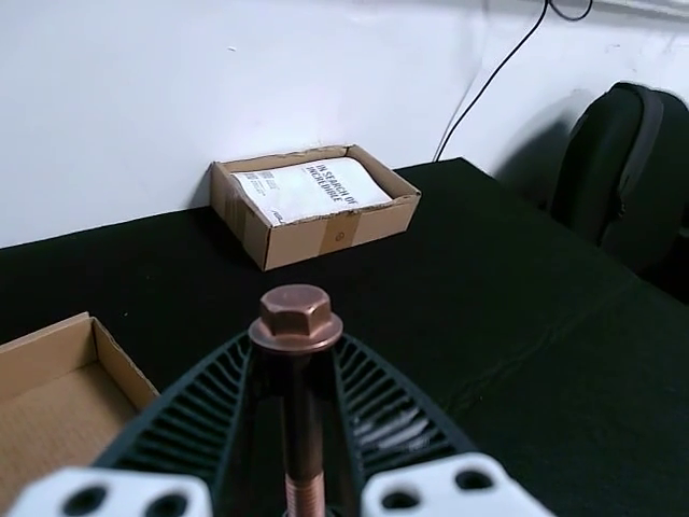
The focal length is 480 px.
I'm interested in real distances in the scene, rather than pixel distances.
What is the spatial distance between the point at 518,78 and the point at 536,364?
1.520 ft

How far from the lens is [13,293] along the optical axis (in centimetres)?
38.9

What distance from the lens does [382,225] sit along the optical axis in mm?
543

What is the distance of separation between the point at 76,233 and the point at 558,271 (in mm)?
510

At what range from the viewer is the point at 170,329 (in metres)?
0.38

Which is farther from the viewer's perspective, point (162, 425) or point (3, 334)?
point (3, 334)

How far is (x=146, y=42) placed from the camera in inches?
15.92

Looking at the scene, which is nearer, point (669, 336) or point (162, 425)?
point (162, 425)

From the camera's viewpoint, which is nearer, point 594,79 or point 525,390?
point 525,390

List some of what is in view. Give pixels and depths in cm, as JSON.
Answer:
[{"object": "copper bolt", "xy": [295, 319], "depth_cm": 11.2}, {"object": "dark bag", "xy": [635, 172], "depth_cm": 78.4}]

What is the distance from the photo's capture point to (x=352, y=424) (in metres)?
0.09

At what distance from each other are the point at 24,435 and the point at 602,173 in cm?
79.2

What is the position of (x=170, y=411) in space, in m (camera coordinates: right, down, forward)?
(-0.033, 0.030, 0.092)

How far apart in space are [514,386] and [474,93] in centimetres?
43.0

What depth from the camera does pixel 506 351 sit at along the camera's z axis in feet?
1.46

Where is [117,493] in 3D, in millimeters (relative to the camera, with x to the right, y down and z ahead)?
(-33, 35, 72)

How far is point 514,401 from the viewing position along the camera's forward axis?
401 millimetres

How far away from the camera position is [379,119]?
1.975 ft
